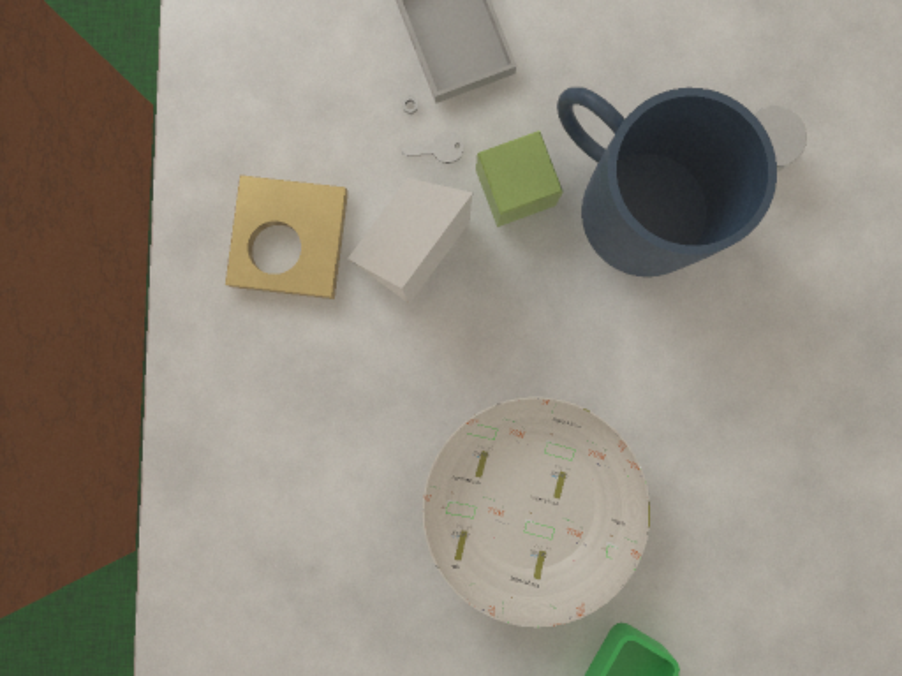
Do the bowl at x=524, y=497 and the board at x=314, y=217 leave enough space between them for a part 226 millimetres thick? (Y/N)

N

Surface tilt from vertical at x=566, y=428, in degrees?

about 51 deg

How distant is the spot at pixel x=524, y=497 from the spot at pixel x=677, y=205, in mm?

about 219 millimetres

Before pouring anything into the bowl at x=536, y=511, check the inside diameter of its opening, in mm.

about 138 millimetres

